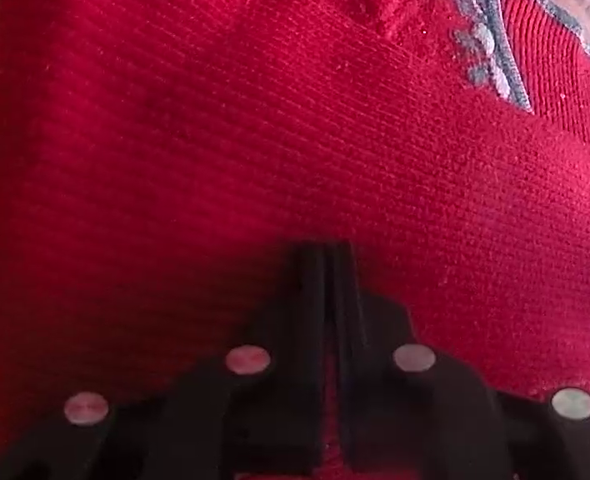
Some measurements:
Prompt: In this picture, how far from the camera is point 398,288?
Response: Point 398,288 sits about 12.5 cm away.

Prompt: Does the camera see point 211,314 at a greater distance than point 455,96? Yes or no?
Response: no

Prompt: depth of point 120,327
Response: The camera is 9.2 cm from point 120,327.

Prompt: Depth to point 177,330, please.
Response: It's roughly 9.8 cm from the lens.

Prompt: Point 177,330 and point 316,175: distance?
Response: I'd say 4.8 cm.

